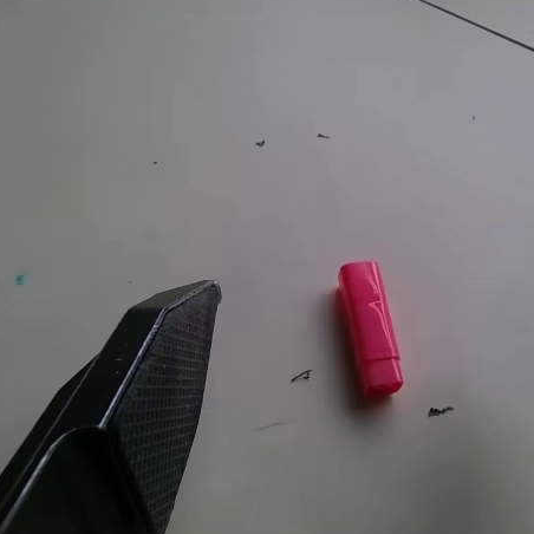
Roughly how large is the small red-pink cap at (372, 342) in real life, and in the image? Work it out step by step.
True size: about 3.2 cm
Endpoints: (354, 262), (385, 397)
Size in the image = sqrt((385 - 354)^2 + (397 - 262)^2) = 139 px
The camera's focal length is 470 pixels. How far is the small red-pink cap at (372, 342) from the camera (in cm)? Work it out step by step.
Depth = focal length * true size / size in the image = 470 * 3.2 / 139 = 10.8 cm
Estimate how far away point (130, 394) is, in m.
0.062
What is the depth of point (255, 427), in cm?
10.5
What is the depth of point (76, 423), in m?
0.057
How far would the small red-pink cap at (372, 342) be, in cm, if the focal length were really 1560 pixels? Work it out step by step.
Depth = focal length * true size / size in the image = 1560 * 3.2 / 139 = 35.9 cm
